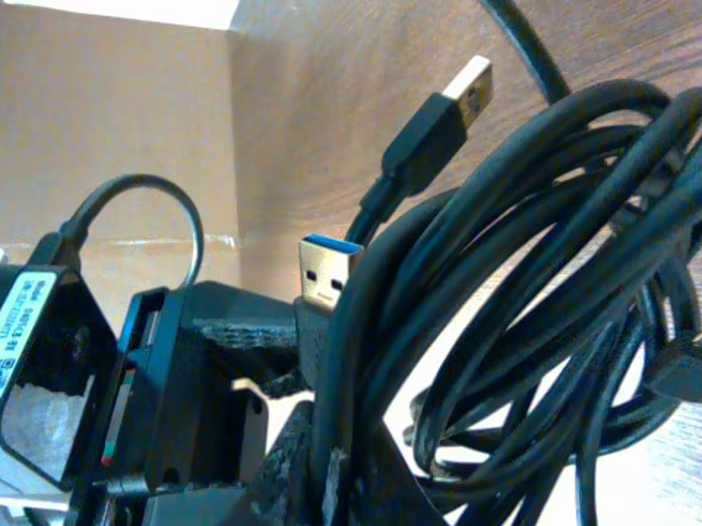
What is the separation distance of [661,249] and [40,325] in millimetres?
129

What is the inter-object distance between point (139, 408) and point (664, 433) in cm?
21.0

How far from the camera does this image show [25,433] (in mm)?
98

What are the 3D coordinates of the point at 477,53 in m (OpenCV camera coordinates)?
(0.078, -0.130, 0.294)

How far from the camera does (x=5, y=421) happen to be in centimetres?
8.9

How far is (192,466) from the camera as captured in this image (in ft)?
0.501

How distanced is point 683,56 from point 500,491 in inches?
7.12

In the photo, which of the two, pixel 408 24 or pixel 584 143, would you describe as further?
pixel 408 24

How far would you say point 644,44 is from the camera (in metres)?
0.204

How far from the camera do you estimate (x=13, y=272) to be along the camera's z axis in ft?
0.356

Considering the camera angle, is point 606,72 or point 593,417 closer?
point 593,417

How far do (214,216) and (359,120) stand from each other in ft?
1.745

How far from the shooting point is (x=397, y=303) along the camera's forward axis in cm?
9.0

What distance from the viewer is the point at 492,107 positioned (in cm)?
28.6

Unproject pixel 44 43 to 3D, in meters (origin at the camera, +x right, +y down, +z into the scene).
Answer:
(-0.531, -0.382, 0.797)

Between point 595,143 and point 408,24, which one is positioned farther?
point 408,24

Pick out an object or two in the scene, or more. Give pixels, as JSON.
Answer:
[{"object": "cables", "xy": [531, 292]}]

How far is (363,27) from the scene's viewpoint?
423mm
